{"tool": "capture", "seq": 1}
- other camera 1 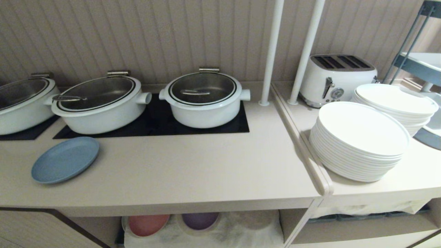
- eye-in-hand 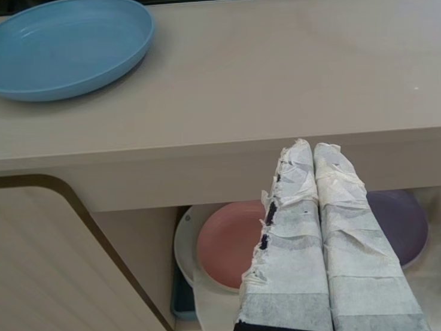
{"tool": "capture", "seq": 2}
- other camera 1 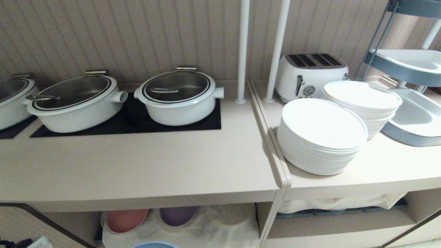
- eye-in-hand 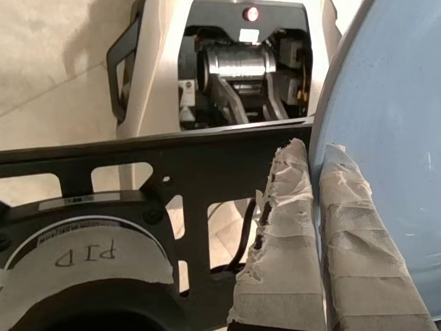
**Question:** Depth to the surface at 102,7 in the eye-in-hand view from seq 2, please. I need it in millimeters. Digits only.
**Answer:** 999

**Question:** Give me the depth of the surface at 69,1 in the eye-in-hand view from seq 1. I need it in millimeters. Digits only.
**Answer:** 513

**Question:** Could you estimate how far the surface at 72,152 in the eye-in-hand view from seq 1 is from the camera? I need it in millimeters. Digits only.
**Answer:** 362

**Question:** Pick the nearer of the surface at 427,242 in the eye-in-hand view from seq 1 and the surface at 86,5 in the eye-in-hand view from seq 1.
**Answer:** surface at 86,5 in the eye-in-hand view from seq 1

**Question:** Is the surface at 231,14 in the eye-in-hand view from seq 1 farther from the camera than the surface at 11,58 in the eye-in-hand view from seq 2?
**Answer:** Nope.

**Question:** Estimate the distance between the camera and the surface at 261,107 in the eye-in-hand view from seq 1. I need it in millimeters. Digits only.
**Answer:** 364

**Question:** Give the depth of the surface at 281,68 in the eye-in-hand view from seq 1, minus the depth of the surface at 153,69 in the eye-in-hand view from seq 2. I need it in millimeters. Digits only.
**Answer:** -477

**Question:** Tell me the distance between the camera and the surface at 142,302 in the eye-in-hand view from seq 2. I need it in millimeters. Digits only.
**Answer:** 211

